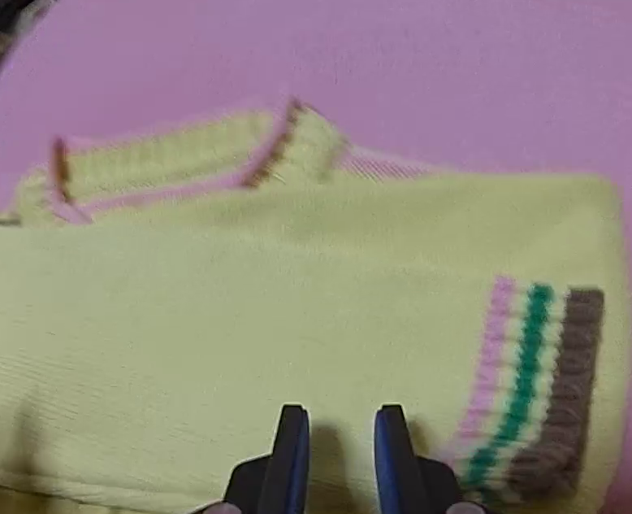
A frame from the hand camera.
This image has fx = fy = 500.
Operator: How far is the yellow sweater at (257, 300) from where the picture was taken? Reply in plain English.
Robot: In this image, the depth of the yellow sweater at (257, 300) is roughly 15.9cm.
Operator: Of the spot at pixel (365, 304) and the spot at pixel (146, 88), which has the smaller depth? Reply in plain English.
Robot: Comparing the spot at pixel (365, 304) and the spot at pixel (146, 88), the smaller distance from the camera belongs to the spot at pixel (365, 304).
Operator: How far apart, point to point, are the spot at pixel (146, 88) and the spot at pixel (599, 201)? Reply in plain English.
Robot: The Euclidean distance from the spot at pixel (146, 88) to the spot at pixel (599, 201) measures 22.8cm.
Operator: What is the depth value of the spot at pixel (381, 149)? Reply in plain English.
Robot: The scene depth at the spot at pixel (381, 149) is 18.7cm.
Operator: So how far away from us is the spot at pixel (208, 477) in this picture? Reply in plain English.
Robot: The depth of the spot at pixel (208, 477) is 13.4cm.
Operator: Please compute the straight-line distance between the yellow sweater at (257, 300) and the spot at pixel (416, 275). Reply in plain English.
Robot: The distance of the yellow sweater at (257, 300) from the spot at pixel (416, 275) is about 5.1cm.
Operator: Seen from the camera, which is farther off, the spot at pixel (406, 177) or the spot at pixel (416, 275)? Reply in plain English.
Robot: Out of the spot at pixel (406, 177) and the spot at pixel (416, 275), the one further from the camera is the spot at pixel (406, 177).
